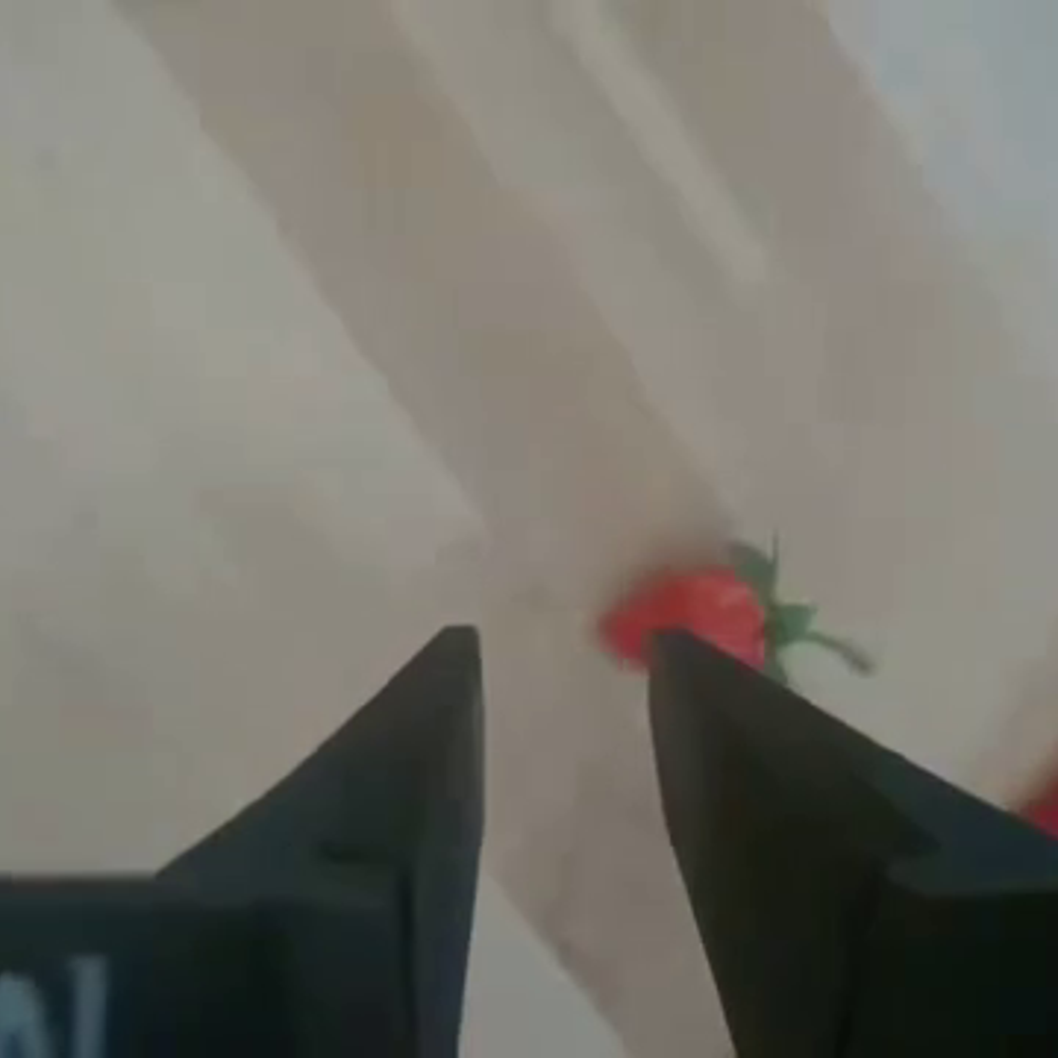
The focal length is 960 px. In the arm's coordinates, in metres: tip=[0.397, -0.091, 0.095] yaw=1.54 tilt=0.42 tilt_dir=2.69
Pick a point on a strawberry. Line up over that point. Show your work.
Strawberry: pixel (712, 601)
Going straight down, the gripper lands at: (445, 621)
Gap right in the image ≈ 0.052 m
Gap up in the image ≈ 0.005 m
Image right, in the arm's axes = (cos(yaw), sin(yaw)) = (cos(1.54), sin(1.54)) = (0.031, 1.000)
Image up, in the arm's axes = (-sin(yaw), cos(yaw)) = (-1.000, 0.031)
Move = gap right × image right + gap up × image up = 0.052 × (0.031, 1.000) + 0.005 × (-1.000, 0.031) = (-0.003, 0.052) m
Goal = tip + move = (0.397, -0.091) + (-0.003, 0.052) = (0.394, -0.039) m
Distance to move = √((-0.003)² + 0.052²) = 0.052 m
Lined up already (within 0.02 m)? 0.052 ≥ 0.02, so no
